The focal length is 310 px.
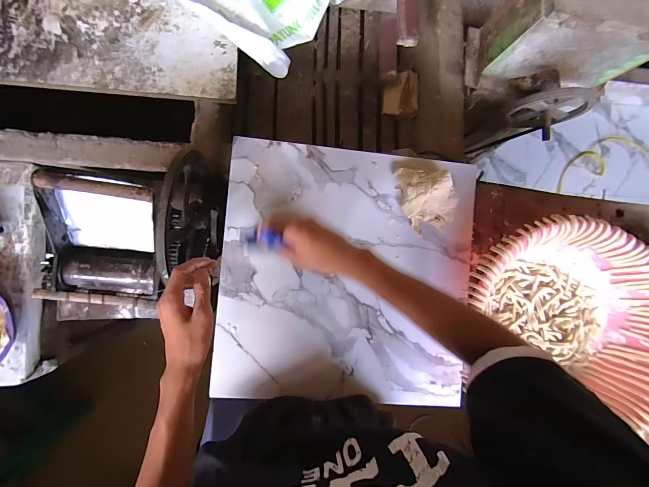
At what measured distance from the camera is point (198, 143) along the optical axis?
2.685 ft

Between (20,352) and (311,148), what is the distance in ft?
2.788

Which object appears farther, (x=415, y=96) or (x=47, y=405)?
(x=47, y=405)

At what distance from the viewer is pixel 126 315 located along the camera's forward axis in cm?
76.8

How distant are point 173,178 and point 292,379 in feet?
1.365

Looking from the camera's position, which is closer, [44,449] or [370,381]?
[370,381]

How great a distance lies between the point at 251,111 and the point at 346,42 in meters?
0.398

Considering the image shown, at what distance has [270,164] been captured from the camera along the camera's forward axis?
1.986 feet

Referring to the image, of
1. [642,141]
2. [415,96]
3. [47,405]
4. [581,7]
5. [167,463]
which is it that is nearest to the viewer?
[167,463]

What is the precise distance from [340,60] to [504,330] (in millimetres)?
985

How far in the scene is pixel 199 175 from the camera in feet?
2.146

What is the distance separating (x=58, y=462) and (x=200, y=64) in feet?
5.346

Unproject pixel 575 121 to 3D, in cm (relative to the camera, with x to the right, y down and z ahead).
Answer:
(124.9, -60.8, 156.3)

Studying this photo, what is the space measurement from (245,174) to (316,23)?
49.6 centimetres

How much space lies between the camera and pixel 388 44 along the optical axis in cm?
99.2

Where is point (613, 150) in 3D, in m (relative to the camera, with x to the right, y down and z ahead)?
(1.515, -0.490, 1.644)

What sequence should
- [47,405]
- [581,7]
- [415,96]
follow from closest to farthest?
1. [581,7]
2. [415,96]
3. [47,405]

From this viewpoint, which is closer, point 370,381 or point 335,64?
point 370,381

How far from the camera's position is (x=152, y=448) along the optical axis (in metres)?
0.363

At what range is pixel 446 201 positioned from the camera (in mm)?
608

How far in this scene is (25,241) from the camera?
0.770 meters

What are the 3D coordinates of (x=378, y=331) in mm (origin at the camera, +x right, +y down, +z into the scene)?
(108, 176, 624)

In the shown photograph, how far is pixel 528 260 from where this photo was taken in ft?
2.195
